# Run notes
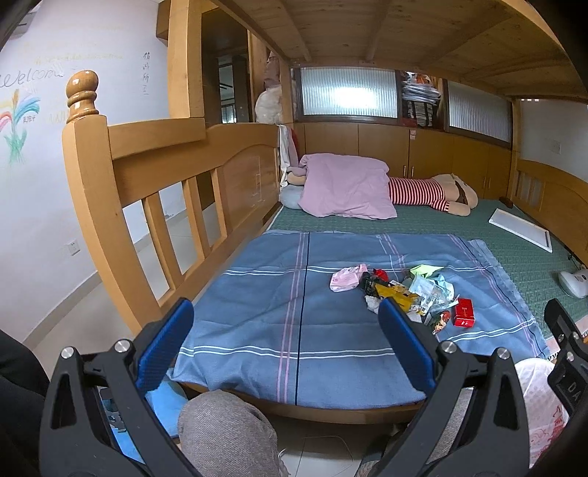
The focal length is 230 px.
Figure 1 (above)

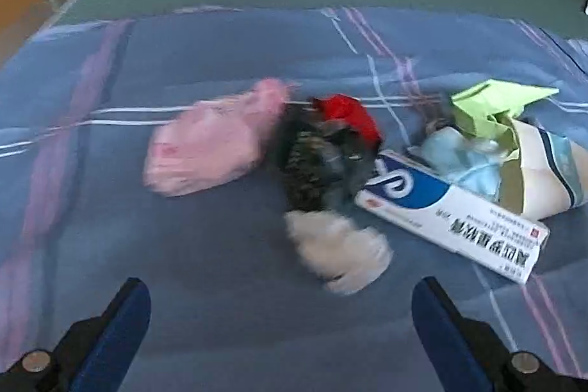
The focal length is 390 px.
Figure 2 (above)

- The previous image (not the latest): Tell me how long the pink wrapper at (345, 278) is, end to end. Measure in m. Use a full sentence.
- The estimate for the length of the pink wrapper at (345, 278) is 0.091 m.
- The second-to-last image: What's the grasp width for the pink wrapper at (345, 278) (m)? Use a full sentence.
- A grasp on the pink wrapper at (345, 278) requires a jaw opening of about 0.063 m.
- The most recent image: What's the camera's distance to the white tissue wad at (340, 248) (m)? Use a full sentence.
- Relative to the camera, the white tissue wad at (340, 248) sits at a depth of 0.224 m.
